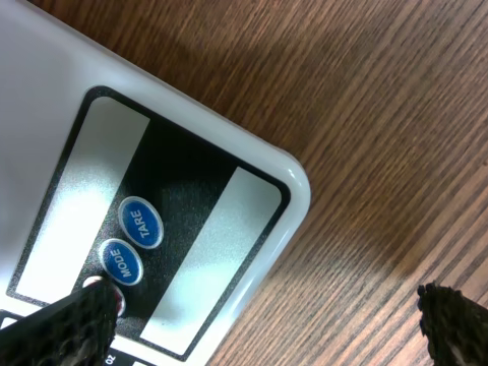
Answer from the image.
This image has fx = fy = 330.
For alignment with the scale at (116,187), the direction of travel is left.
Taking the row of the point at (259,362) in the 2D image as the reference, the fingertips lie above it.
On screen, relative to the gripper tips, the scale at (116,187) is higher.
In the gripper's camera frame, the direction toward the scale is up.
